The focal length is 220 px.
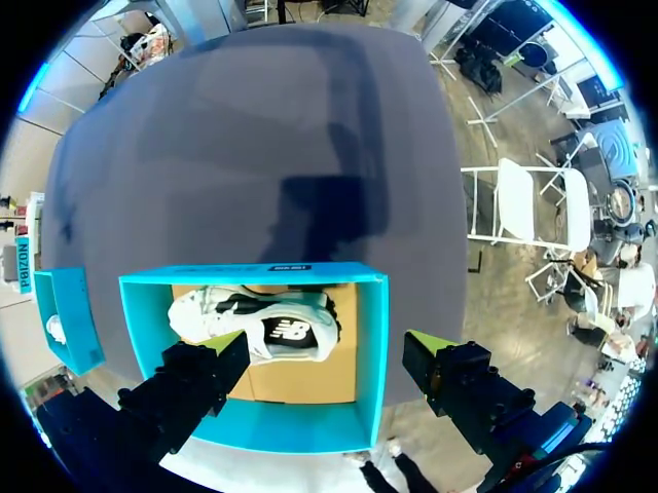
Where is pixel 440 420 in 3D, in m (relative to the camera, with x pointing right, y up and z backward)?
(0.971, -1.454, -1.250)

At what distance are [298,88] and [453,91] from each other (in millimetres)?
1637

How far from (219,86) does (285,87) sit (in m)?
0.158

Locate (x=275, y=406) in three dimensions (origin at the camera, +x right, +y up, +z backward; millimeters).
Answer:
(-107, -316, -353)

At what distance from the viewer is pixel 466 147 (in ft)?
3.849

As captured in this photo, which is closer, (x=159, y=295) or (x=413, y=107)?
(x=159, y=295)

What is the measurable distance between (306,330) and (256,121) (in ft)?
1.250

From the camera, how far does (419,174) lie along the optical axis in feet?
1.207

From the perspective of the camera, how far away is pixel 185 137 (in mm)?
335

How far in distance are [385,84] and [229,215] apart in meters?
0.419

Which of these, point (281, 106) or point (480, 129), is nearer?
point (281, 106)

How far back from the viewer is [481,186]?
1.165 metres

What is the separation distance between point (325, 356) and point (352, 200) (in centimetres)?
25.0

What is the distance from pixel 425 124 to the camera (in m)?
0.365

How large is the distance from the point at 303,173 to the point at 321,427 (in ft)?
1.496

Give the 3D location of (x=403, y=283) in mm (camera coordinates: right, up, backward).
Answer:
(137, -59, -373)

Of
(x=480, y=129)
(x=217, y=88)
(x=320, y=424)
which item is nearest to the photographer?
(x=320, y=424)

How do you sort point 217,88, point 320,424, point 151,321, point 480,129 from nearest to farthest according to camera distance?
point 151,321, point 320,424, point 217,88, point 480,129

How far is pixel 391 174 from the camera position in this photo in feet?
1.196

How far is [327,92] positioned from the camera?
35.0cm

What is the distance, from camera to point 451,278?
38.0 cm

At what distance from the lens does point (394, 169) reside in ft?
1.196
